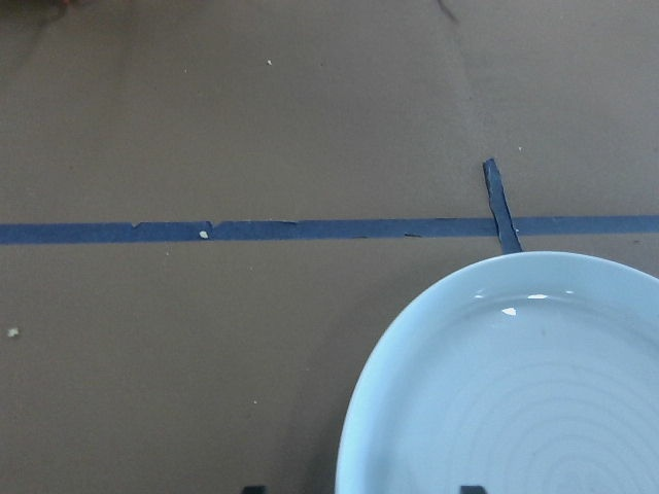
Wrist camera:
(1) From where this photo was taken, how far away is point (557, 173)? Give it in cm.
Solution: about 24.7 cm
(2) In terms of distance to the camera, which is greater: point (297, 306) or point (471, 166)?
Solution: point (471, 166)
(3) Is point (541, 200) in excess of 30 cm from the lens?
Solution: no
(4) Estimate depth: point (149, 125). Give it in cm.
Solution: about 22.9 cm
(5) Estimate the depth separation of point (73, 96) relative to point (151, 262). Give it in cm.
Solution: about 3.5 cm
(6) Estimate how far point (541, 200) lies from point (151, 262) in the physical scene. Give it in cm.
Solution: about 18.5 cm
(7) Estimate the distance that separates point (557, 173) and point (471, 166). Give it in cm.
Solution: about 4.6 cm
